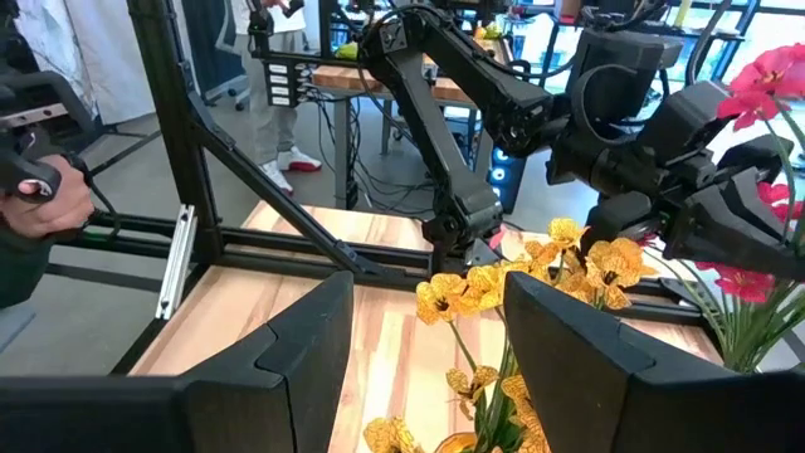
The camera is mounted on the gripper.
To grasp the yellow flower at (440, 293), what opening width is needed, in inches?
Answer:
Approx. 0.9 inches.
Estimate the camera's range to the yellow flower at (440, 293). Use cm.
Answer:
Approx. 21.7 centimetres.
